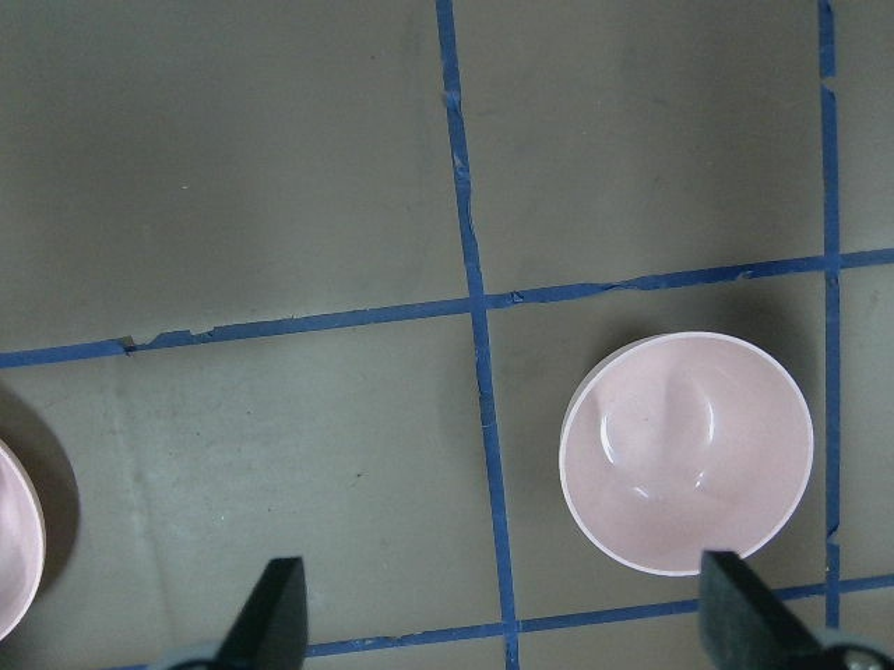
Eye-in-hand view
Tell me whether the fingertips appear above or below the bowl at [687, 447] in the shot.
below
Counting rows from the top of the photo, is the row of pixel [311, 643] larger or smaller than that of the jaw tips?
larger
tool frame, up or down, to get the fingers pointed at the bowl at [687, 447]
down
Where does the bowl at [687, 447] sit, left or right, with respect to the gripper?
right
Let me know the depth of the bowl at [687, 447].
44.3 cm
